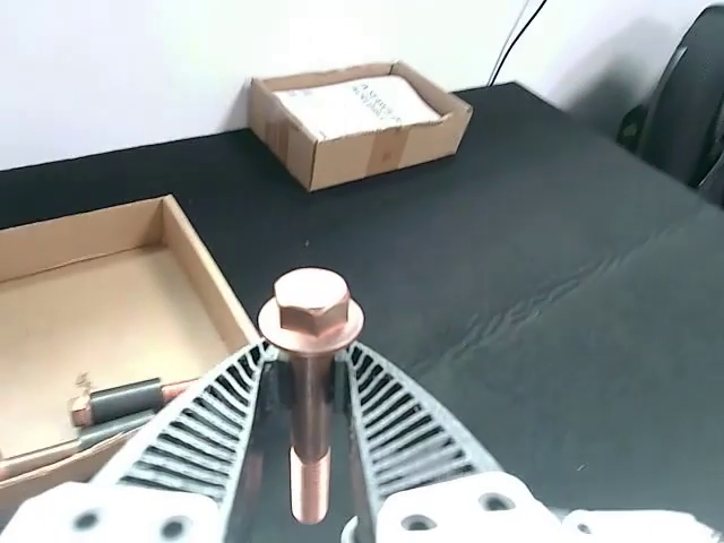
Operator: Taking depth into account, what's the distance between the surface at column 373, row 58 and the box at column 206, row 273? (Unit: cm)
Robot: 36.3 cm.
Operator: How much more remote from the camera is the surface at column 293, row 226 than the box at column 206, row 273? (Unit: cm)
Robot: 10.6 cm.
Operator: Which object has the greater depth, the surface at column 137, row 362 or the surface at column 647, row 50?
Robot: The surface at column 647, row 50.
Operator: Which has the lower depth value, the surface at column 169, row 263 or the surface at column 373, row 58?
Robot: The surface at column 169, row 263.
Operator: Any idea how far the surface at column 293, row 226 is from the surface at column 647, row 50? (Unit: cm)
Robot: 87.0 cm.
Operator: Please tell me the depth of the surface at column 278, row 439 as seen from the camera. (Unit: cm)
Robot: 29.4 cm.
